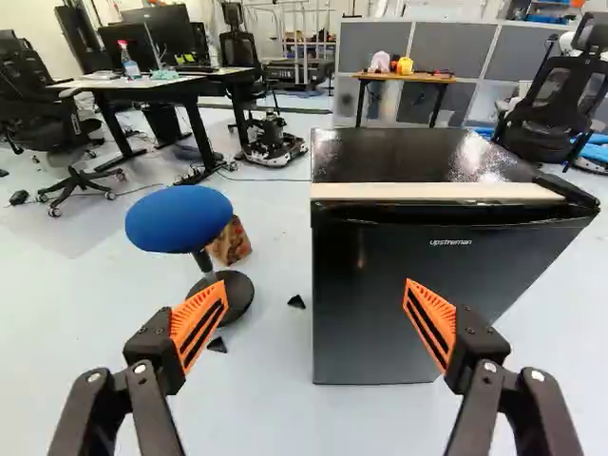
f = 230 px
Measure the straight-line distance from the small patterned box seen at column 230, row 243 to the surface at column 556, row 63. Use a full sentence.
The small patterned box seen at column 230, row 243 and the surface at column 556, row 63 sit about 205.8cm from each other.
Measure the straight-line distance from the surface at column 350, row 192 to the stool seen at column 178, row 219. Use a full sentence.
The surface at column 350, row 192 and the stool seen at column 178, row 219 sit about 52.1cm from each other.
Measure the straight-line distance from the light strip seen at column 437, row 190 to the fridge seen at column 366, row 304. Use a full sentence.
The light strip seen at column 437, row 190 and the fridge seen at column 366, row 304 sit about 26.7cm from each other.
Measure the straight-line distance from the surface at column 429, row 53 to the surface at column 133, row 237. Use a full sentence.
The surface at column 429, row 53 and the surface at column 133, row 237 sit about 301.2cm from each other.
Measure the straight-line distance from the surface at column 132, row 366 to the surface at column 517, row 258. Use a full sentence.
The surface at column 132, row 366 and the surface at column 517, row 258 sit about 53.8cm from each other.
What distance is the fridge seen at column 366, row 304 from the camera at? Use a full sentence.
Looking through the camera, the fridge seen at column 366, row 304 is about 49.0cm away.
